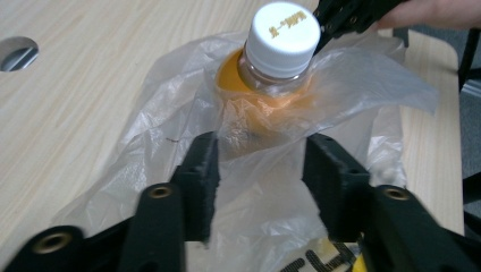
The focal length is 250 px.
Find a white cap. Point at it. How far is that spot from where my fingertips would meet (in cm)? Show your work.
Where the fingertips would meet: pixel (261, 152), depth: about 11.4 cm
White cap: pixel (285, 33), depth: about 10.1 cm
Forward = object depth - fingertip depth = 10.1 - 11.4 = -1.3 cm
Right of the fingertips: about 0.9 cm
Down from the fingertips: about -5.0 cm
Total distance = sqrt(forward^2 + right^2 + down^2) = sqrt((-1.3)^2 + 0.9^2 + (-5.0)^2) = 5.2 cm
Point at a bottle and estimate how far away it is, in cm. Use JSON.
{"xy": [261, 76], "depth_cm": 11.4}
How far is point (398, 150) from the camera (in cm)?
27.1
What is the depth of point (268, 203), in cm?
22.7
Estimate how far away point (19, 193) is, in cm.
21.9
